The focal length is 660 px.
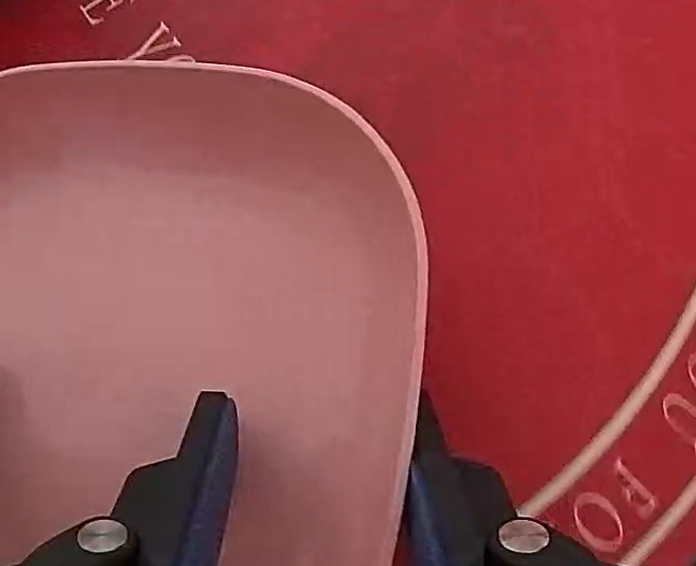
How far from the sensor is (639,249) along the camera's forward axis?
141 mm

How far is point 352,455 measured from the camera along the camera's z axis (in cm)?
12.2

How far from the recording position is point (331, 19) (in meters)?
0.17

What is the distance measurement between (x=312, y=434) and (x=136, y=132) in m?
0.08

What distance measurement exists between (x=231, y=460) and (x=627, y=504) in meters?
0.08

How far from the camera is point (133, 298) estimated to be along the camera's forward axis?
0.14 m

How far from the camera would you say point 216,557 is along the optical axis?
9.5 cm

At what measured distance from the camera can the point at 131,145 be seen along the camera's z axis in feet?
0.48

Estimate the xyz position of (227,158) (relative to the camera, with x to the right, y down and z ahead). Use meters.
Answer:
(-0.027, -0.028, 0.144)

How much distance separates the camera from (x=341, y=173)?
0.441ft

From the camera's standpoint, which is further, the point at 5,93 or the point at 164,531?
the point at 5,93

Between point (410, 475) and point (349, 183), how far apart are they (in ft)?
0.20

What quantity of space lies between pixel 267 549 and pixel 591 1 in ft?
0.54

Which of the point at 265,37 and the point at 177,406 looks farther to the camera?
the point at 265,37

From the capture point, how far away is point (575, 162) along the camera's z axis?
0.15 meters

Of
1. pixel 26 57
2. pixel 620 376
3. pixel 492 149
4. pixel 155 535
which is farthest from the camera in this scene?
pixel 26 57

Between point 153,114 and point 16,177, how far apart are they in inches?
1.59

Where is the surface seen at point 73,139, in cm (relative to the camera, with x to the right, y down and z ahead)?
(-6.6, -3.4, 14.8)

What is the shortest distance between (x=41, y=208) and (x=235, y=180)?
50mm

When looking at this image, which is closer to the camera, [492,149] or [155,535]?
[155,535]

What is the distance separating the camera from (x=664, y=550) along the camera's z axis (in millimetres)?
117

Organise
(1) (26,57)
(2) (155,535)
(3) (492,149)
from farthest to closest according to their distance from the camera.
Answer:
(1) (26,57) → (3) (492,149) → (2) (155,535)

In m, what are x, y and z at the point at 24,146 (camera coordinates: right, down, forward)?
(-0.080, -0.033, 0.148)
